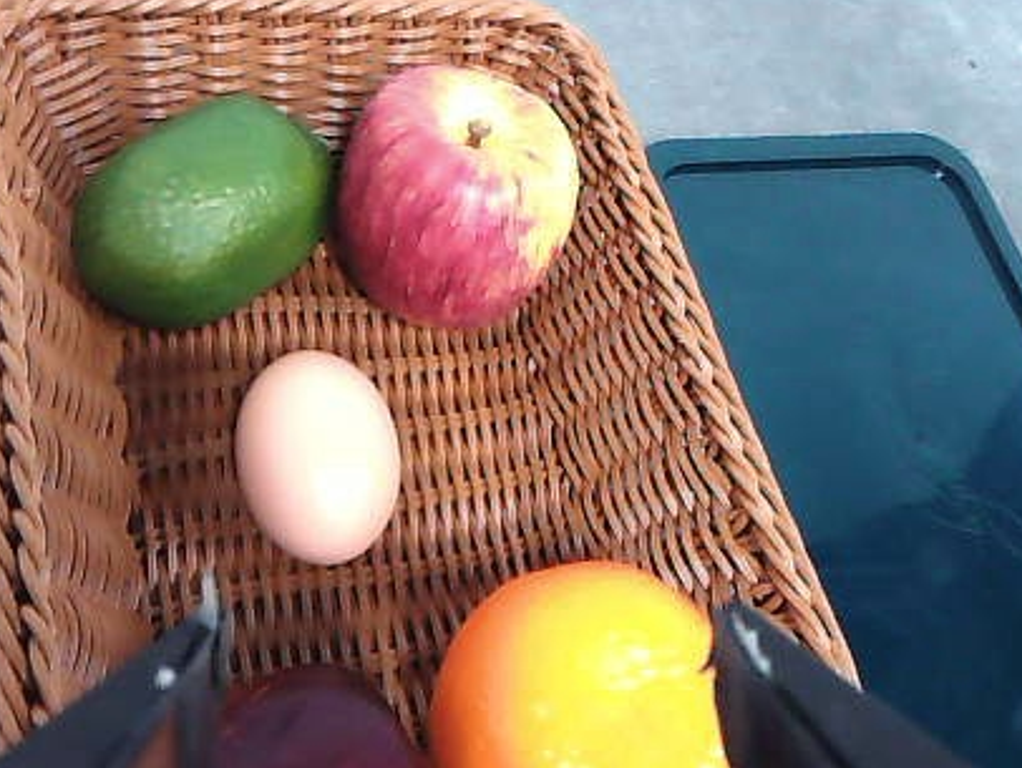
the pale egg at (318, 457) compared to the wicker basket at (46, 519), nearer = the wicker basket
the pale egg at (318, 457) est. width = 1.7 inches
